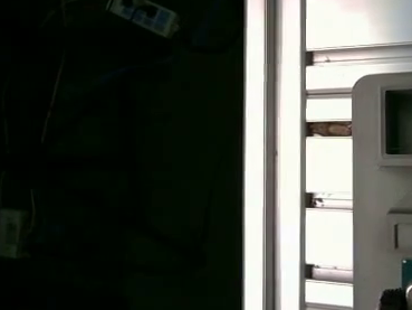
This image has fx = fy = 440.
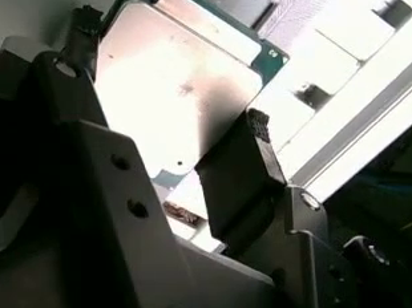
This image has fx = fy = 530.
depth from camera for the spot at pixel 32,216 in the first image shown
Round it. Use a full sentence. The spot at pixel 32,216 in the first image shown is at a depth of 1.4m.
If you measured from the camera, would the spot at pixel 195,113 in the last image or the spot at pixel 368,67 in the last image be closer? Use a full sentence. Of the spot at pixel 195,113 in the last image and the spot at pixel 368,67 in the last image, the camera is closer to the spot at pixel 195,113 in the last image.
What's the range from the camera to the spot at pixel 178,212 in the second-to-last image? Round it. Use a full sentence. By my estimate, the spot at pixel 178,212 in the second-to-last image is 1.1m from the camera.
